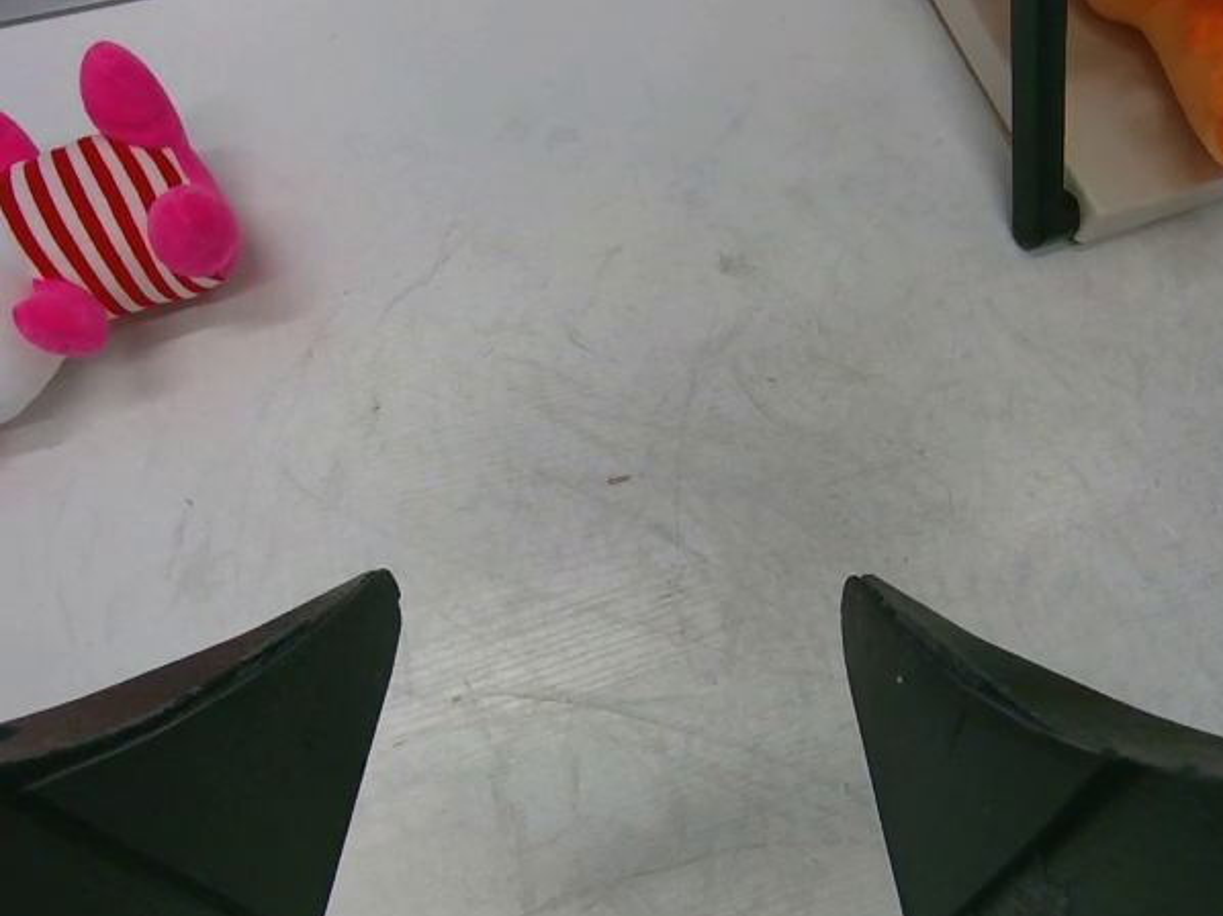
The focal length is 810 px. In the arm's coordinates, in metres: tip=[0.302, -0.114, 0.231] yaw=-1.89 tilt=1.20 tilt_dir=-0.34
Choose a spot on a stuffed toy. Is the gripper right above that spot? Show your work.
Stuffed toy: at (119, 221)
Going straight down, the gripper lands at: (628, 688)
Error right in the image ≈ -0.223 m
Error up in the image ≈ 0.188 m
Image right, in the arm's axes = (cos(yaw), sin(yaw)) = (cos(-1.89), sin(-1.89)) = (-0.314, -0.949)
Image up, in the arm's axes = (-sin(yaw), cos(yaw)) = (0.949, -0.314)
Move = error right × image right + error up × image up = -0.223 × (-0.314, -0.949) + 0.188 × (0.949, -0.314) = (0.248, 0.153) m
New position = tip + move = (0.302, -0.114) + (0.248, 0.153) = (0.550, 0.039) m
Length of the move = √(0.248² + 0.153²) = 0.291 m
Lined up (within 0.02 m)? 0.291 ≥ 0.02, so no
